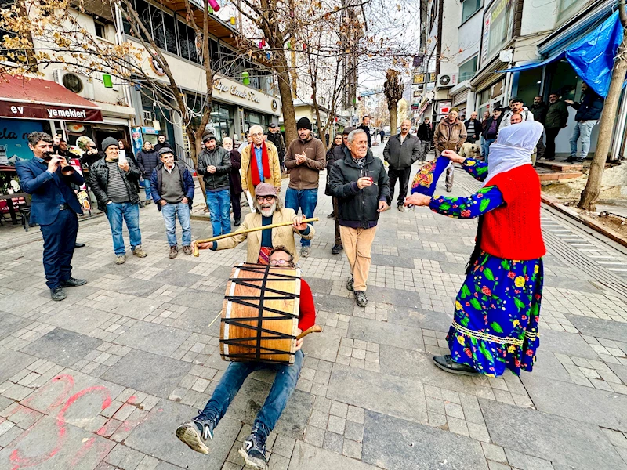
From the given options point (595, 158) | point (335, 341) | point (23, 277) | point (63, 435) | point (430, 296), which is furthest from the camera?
point (595, 158)

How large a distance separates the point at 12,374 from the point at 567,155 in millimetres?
14459

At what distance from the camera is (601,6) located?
761 centimetres

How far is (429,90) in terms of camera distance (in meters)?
26.6

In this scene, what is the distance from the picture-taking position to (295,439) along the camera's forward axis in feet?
6.95

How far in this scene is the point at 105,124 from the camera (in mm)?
11891

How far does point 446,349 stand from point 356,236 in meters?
1.57

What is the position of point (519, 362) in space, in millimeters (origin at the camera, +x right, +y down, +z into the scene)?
(1643, 1017, 2502)

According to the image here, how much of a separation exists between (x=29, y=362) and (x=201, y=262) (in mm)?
2554

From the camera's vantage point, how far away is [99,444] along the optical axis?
83.0 inches

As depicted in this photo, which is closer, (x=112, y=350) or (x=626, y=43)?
(x=112, y=350)

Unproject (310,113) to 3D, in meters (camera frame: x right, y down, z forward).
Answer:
(-0.28, -12.34, 31.72)

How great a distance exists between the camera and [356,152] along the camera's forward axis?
3678 millimetres

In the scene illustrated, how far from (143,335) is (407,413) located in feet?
8.82

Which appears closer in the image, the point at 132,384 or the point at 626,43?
the point at 132,384

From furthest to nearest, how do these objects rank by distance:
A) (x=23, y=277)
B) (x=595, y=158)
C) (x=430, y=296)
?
(x=595, y=158) > (x=23, y=277) > (x=430, y=296)

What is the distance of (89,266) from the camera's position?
5180 millimetres

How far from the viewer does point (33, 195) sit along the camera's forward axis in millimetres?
4078

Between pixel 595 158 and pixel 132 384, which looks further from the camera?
pixel 595 158

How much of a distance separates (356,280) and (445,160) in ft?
5.83

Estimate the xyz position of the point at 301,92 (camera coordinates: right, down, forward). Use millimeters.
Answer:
(-1124, -13164, 29000)

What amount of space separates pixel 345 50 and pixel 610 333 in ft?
22.5

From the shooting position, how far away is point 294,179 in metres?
5.54
